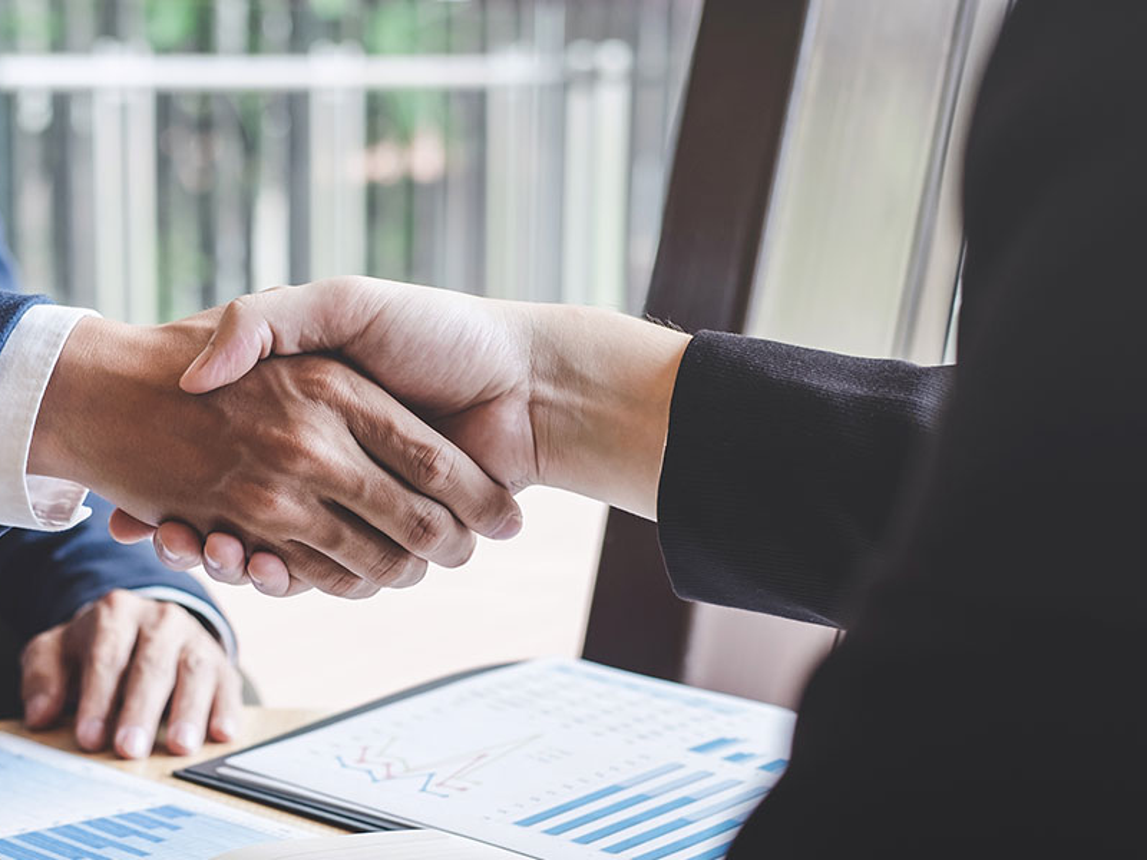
### depth from camera for the black folder
A. 2291 millimetres
B. 1043 millimetres
B

### Tell me which of the white shirt cuff at x=13, y=432 and the surface at x=827, y=32 sits nearer to the lens.
A. the surface at x=827, y=32
B. the white shirt cuff at x=13, y=432
B

### Which has the lower depth value, the surface at x=965, y=602 or the surface at x=145, y=394?
A. the surface at x=145, y=394
B. the surface at x=965, y=602
B

### Estimate, in the real 3D scene, the distance from the black folder at x=313, y=803 to the white shirt cuff at x=13, y=432.
A. 154 millimetres
B. 233 millimetres
C. 353 millimetres
B

### Looking at this photo, what's the depth of the surface at x=336, y=353?
A. 3777 millimetres
B. 2123 millimetres
C. 671 millimetres
D. 1194 millimetres
D

